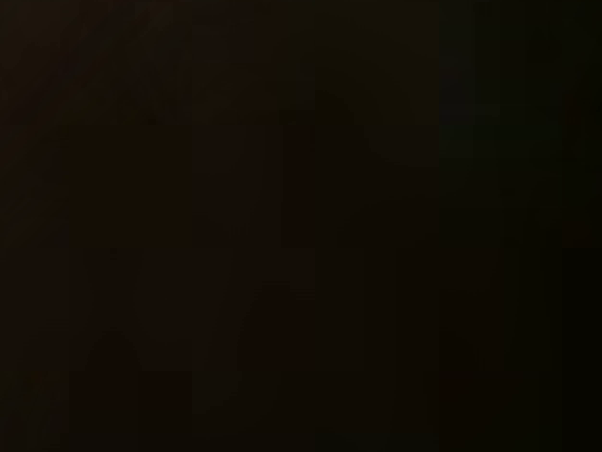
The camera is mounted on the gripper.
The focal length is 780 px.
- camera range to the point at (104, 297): 10.6 centimeters
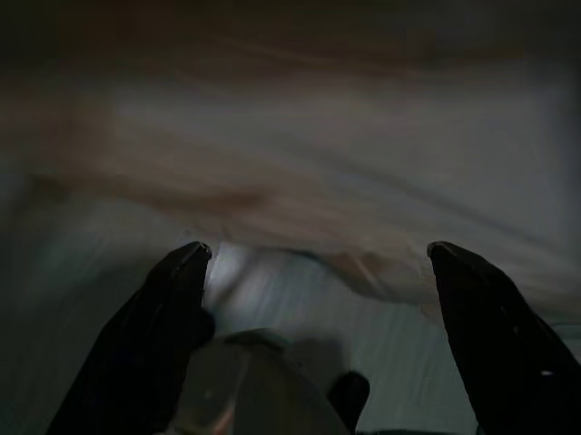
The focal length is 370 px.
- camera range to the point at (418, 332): 71.3 centimeters
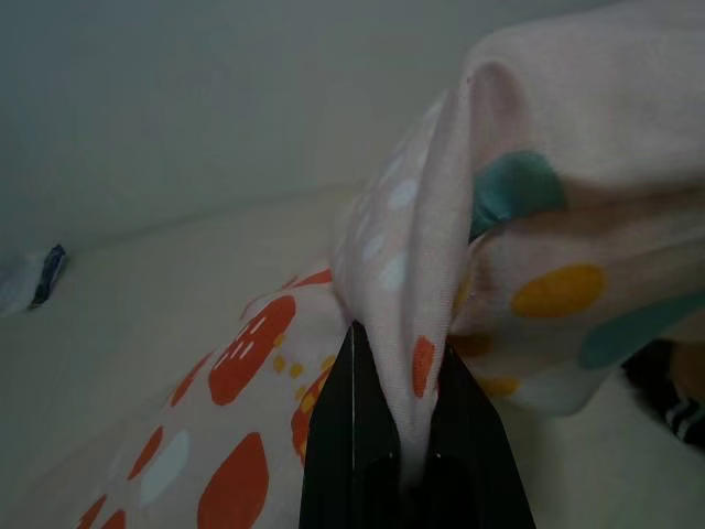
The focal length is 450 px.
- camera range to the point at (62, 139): 84.2 centimeters
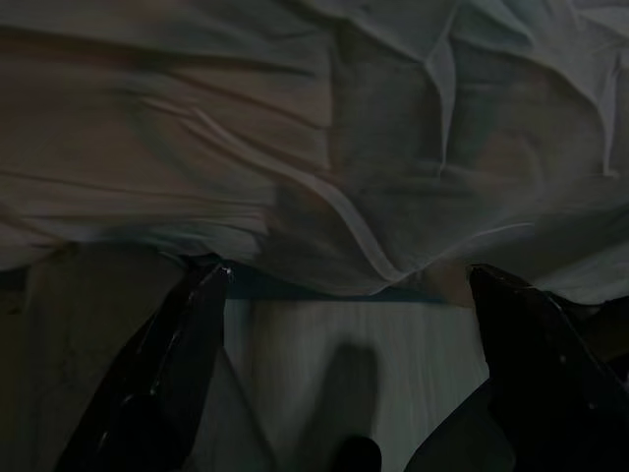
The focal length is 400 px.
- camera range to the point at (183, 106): 11.4 centimeters
